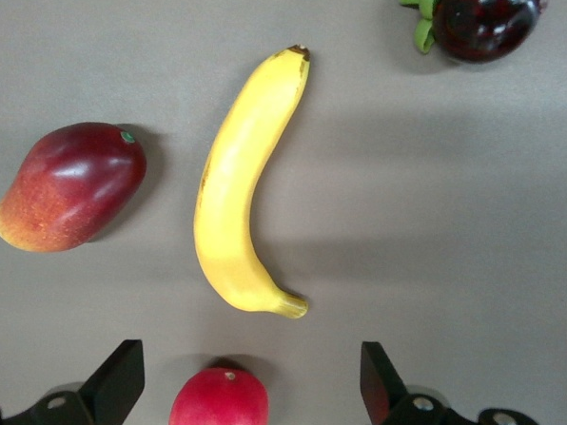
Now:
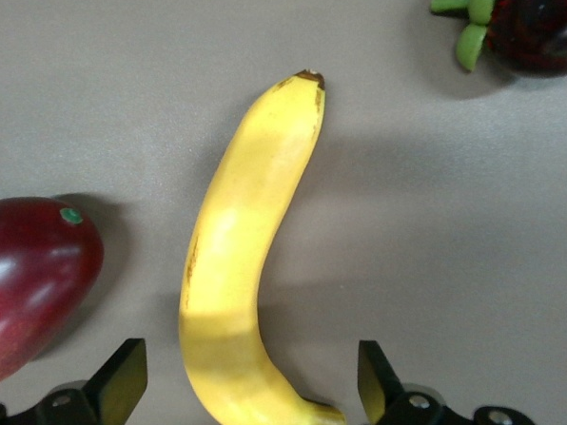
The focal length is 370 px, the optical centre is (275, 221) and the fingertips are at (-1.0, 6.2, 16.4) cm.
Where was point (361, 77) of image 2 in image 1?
[342, 52]
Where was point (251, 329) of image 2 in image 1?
[244, 227]
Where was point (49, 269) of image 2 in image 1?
[112, 172]
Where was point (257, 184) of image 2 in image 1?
[253, 126]
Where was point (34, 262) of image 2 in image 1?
[103, 166]
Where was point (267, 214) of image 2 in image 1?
[259, 147]
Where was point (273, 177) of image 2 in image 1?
[265, 121]
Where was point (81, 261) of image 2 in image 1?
[132, 169]
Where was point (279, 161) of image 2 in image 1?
[270, 110]
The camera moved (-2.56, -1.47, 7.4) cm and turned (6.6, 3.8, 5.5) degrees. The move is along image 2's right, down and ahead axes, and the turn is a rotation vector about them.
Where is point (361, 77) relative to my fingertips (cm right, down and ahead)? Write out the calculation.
In image 1: (342, 52)
Lens distortion: small
Corrected for the turn = (342, 52) rotated by (-6.6, -3.8, -5.5) degrees = (301, 98)
Disparity in x = 301 − 361 = -60 px
Pixels from centre = 301 − 275 = 26 px
Depth = (focal length × move right − pixels from centre × move ahead) ÷ disparity = (370 × (-2.56) − 26 × 7.4) ÷ (-60) = (-947.2 − 192.4) ÷ (-60) = -1139.6 ÷ (-60) = 19.0 cm
Right of the camera = (x − centre x) × depth ÷ focal length = (361 − 275) × 19.0 ÷ 370 = 4.4 cm
Down from the camera = (y − centre y) × depth ÷ focal length = (77 − 221) × 19.0 ÷ 370 = -7.4 cm
From the fingertips = (right, down, depth) − fingertips = (4.4, -7.4, 19.0) − (-1.0, 6.2, 16.4) = (5.4, -13.6, 2.6) cm
If I closed now, would that point be between the fingertips? no
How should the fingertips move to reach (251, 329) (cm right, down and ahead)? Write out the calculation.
In image 1: (244, 227)
Lens distortion: small
Corrected for the turn = (244, 227) rotated by (-6.6, -3.8, -5.5) degrees = (222, 274)
Disparity in y = 274 − 329 = -55 px
Pixels from centre = 274 − 221 = 53 px
Depth = (focal length × move down − pixels from centre × move ahead) ÷ disparity = (370 × (-1.47) − 53 × 7.4) ÷ (-55) = (-543.9 − 392.2) ÷ (-55) = -936.1 ÷ (-55) = 17.0 cm
Right of the camera = (x − centre x) × depth ÷ focal length = (251 − 275) × 17.0 ÷ 370 = -1.1 cm
Down from the camera = (y − centre y) × depth ÷ focal length = (329 − 221) × 17.0 ÷ 370 = 5.0 cm
From the fingertips = (right, down, depth) − fingertips = (-1.1, 5.0, 17.0) − (-1.0, 6.2, 16.4) = (-0.1, -1.2, 0.6) cm
If I closed now, would that point be between the fingertips? maybe
